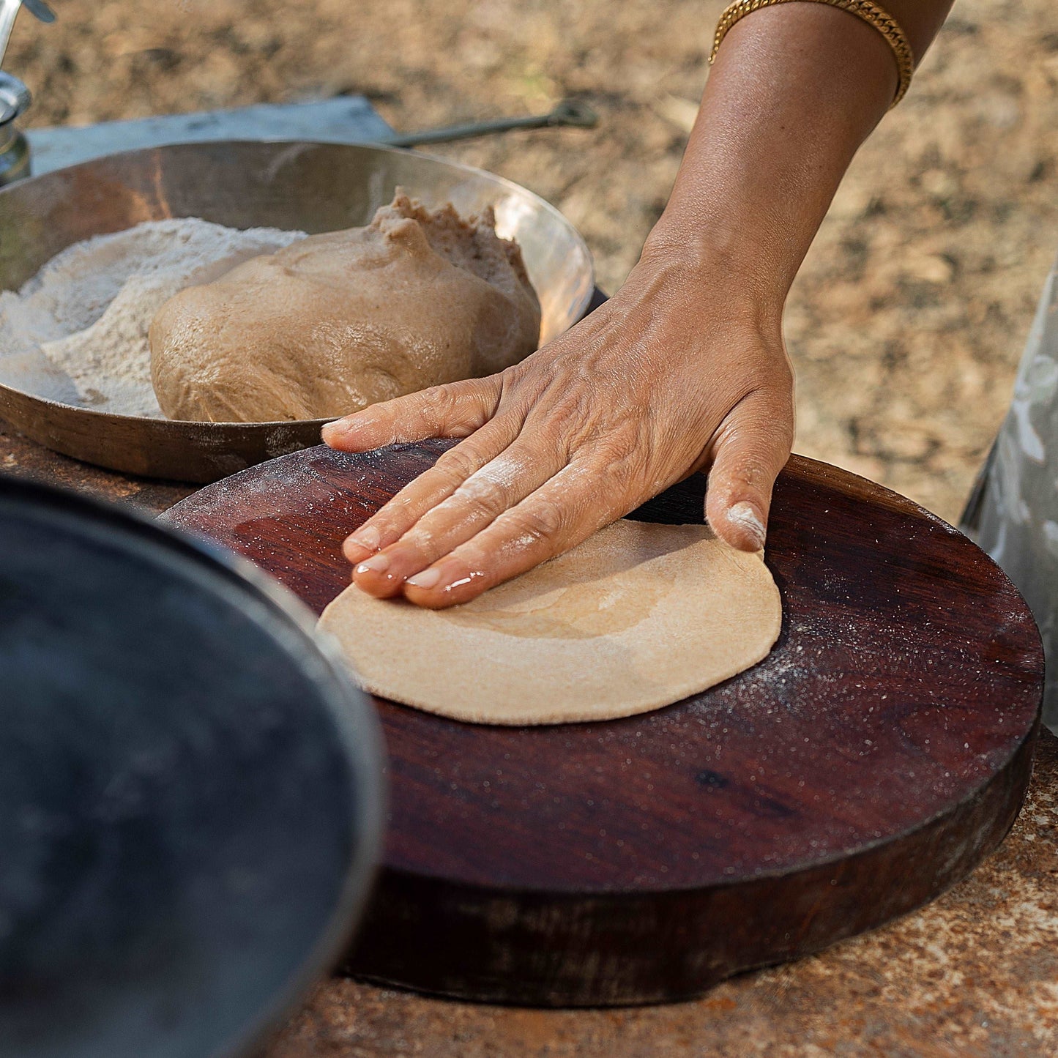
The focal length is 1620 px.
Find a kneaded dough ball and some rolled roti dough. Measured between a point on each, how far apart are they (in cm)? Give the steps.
Kneaded dough ball: at (347, 322), depth ≈ 62.7 cm
Rolled roti dough: at (573, 630), depth ≈ 51.0 cm
Difference in the image plane ≈ 14.0 cm
Depth difference = 62.7 - 51.0 = 11.7 cm
Straight-line distance = √(difference in the image plane² + depth difference²) = √(14.0² + 11.7²) = 18.2 cm
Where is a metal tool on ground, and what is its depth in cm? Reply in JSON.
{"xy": [501, 124], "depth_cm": 95.0}
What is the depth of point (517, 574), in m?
0.533
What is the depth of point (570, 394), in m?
0.576
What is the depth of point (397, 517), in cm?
53.9
